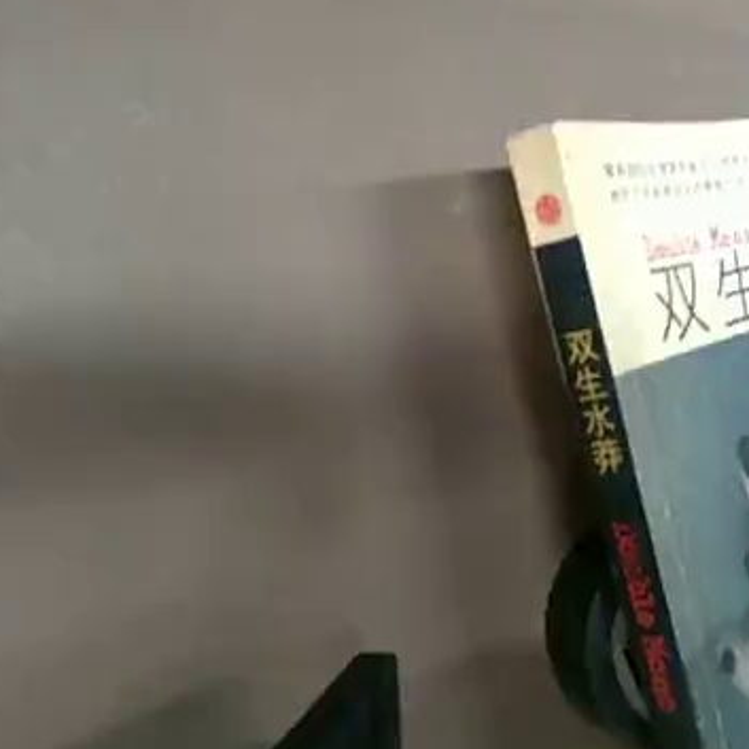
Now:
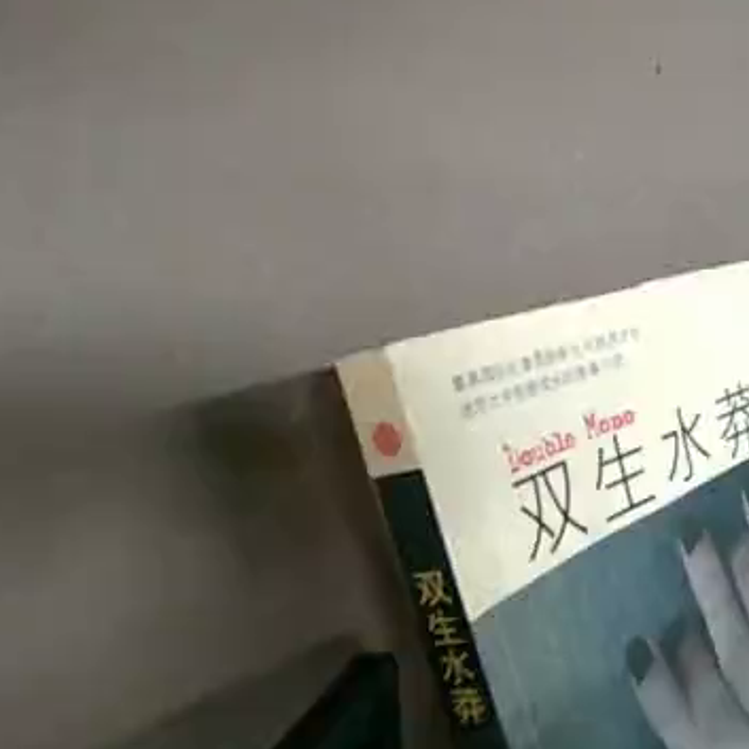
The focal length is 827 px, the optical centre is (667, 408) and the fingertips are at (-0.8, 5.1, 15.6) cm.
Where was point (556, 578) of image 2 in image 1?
[683, 363]
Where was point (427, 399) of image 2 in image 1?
[583, 178]
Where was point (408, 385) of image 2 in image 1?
[568, 160]
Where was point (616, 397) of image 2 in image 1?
[737, 216]
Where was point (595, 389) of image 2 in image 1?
[719, 204]
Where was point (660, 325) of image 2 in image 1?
out of view
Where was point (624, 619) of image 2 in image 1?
[737, 417]
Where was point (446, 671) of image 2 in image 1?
[589, 424]
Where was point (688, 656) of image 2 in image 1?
out of view
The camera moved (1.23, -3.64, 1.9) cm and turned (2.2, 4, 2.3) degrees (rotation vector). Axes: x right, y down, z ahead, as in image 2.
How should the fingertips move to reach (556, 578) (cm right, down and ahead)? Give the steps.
Match in image 1: (683, 363)
Lens distortion: small
With the camera's turn undone = (683, 363) rotated by (-2.2, -4, -2.3) degrees = (624, 395)
Disparity in y = 395 − 578 = -183 px
Pixels from centre = 395 − 408 = -13 px
Depth = (focal length × move down − pixels from centre × move ahead) ÷ disparity = (827 × (-3.64) − (-13) × 1.9) ÷ (-183) = (-3010.28 − (-24.7)) ÷ (-183) = -2985.58 ÷ (-183) = 16.3 cm
Right of the camera = (x − centre x) × depth ÷ focal length = (556 − 667) × 16.3 ÷ 827 = -2.2 cm
Down from the camera = (y − centre y) × depth ÷ focal length = (578 − 408) × 16.3 ÷ 827 = 3.4 cm
From the fingertips = (right, down, depth) − fingertips = (-2.2, 3.4, 16.3) − (-0.8, 5.1, 15.6) = (-1.4, -1.7, 0.7) cm
Between the fingers? maybe
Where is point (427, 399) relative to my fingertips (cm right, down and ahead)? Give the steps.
Match in image 1: (583, 178)
Lens distortion: small
With the camera's turn undone = (583, 178) rotated by (-2.2, -4, -2.3) degrees = (517, 214)
Disparity in y = 214 − 399 = -185 px
Pixels from centre = 214 − 408 = -194 px
Depth = (focal length × move down − pixels from centre × move ahead) ÷ disparity = (827 × (-3.64) − (-194) × 1.9) ÷ (-185) = (-3010.28 − (-368.6)) ÷ (-185) = -2641.68 ÷ (-185) = 14.3 cm
Right of the camera = (x − centre x) × depth ÷ focal length = (427 − 667) × 14.3 ÷ 827 = -4.1 cm
Down from the camera = (y − centre y) × depth ÷ focal length = (399 − 408) × 14.3 ÷ 827 = -0.2 cm
From the fingertips = (right, down, depth) − fingertips = (-4.1, -0.2, 14.3) − (-0.8, 5.1, 15.6) = (-3.3, -5.3, -1.3) cm
Between the fingers? no
